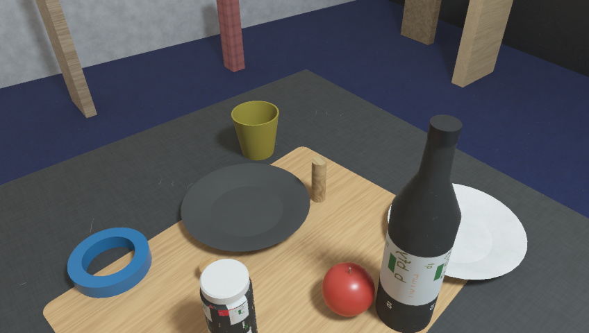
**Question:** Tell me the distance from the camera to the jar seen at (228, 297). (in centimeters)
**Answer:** 48.6 centimeters.

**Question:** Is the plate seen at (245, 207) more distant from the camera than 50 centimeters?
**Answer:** Yes.

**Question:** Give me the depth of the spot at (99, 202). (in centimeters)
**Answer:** 79.5 centimeters.

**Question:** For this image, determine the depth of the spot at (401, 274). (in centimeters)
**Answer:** 52.2 centimeters.

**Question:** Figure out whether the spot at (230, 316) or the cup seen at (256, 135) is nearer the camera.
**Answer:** The spot at (230, 316).

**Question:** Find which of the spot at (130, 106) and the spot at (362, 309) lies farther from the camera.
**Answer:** The spot at (130, 106).

